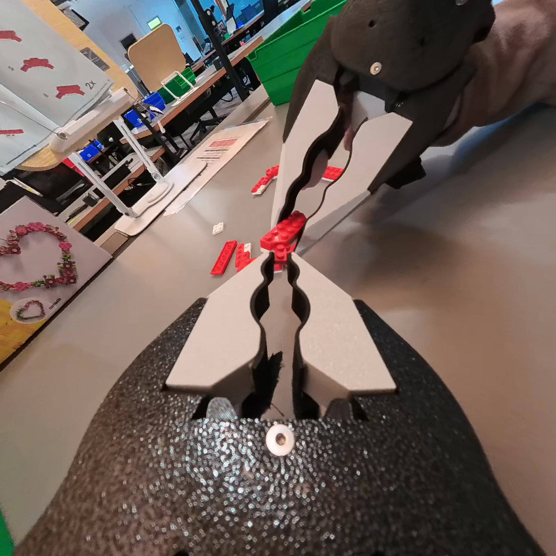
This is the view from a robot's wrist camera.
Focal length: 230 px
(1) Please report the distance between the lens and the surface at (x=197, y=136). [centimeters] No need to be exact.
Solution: Its depth is about 415 centimeters.
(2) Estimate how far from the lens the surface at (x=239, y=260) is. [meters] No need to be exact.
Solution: Approximately 0.25 meters.
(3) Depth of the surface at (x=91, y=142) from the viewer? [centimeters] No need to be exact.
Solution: Roughly 292 centimeters.
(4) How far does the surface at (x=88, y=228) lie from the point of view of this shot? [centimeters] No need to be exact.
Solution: Roughly 150 centimeters from the viewpoint.
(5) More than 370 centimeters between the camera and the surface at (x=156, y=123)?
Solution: No.
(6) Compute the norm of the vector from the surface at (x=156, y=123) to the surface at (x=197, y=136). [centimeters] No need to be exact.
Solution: Looks like 312 centimeters.
